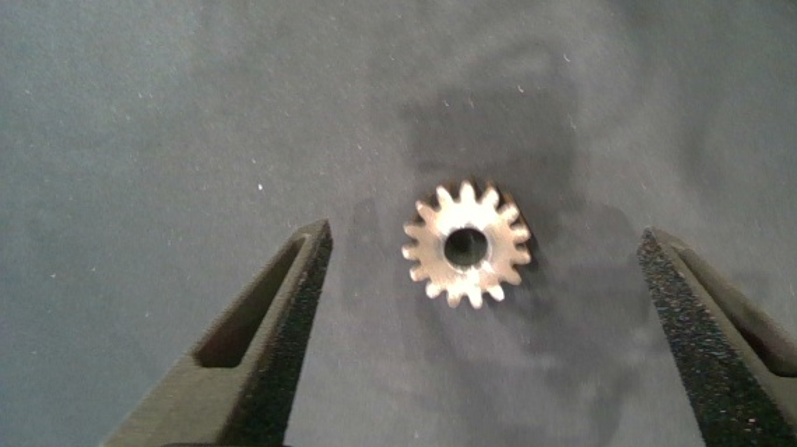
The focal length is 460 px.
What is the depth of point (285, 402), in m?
0.090
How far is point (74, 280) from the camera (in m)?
0.191
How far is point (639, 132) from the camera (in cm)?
16.6
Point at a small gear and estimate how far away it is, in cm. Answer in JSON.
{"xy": [470, 235], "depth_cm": 16.4}
